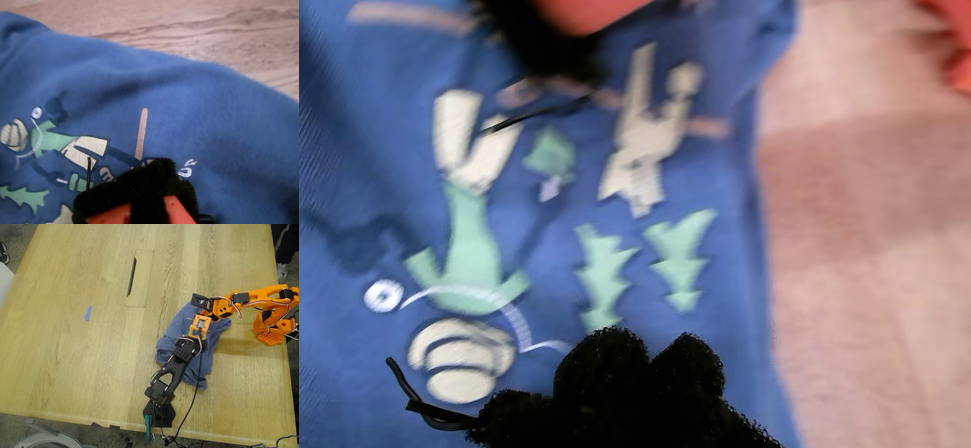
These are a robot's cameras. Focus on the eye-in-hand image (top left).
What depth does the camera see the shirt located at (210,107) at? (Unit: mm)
~126 mm

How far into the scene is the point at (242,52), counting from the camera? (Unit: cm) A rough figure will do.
~15 cm

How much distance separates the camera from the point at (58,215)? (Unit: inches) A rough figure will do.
~5 in

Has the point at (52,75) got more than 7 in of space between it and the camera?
no

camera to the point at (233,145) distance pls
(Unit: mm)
~119 mm

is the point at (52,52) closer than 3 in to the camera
no

